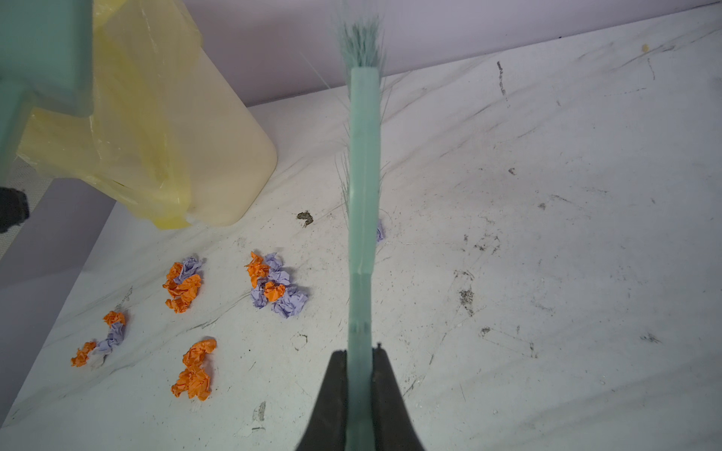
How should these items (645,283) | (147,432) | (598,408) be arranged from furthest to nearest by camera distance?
(147,432) > (645,283) > (598,408)

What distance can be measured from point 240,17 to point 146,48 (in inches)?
10.12

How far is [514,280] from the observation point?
0.285 metres

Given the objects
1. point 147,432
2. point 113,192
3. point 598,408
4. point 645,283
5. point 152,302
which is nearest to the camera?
point 598,408

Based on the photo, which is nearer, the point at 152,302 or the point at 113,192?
the point at 113,192

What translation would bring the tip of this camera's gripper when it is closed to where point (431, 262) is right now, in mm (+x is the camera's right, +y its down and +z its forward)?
(96, 1, 226)

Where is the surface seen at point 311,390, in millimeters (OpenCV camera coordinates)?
(-54, 193, 304)

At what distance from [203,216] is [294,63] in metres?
0.336

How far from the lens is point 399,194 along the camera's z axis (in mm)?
374

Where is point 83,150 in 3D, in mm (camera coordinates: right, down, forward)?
(-262, -60, 243)

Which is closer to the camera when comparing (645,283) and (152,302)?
(645,283)

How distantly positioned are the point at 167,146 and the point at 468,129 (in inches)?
15.77

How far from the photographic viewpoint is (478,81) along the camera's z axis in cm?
41.1

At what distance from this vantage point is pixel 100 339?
44.3 cm

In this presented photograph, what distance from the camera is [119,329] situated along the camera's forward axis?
16.63 inches

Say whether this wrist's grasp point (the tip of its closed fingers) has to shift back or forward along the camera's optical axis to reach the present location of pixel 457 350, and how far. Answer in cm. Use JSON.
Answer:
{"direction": "forward", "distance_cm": 18.1}

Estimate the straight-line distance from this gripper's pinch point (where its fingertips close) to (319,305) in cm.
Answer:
26.1

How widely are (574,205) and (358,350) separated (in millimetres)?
337

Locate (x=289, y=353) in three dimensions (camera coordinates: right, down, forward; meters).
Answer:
(-0.087, 0.164, 0.330)

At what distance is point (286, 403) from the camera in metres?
0.306

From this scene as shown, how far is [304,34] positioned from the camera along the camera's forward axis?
18.37 inches

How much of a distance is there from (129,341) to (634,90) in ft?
2.681

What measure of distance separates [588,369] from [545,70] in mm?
375

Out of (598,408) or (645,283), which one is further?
(645,283)

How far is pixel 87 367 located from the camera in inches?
16.80

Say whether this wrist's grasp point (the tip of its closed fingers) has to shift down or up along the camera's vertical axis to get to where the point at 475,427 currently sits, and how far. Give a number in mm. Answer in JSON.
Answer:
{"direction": "down", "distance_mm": 140}

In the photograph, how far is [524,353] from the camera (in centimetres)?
25.7
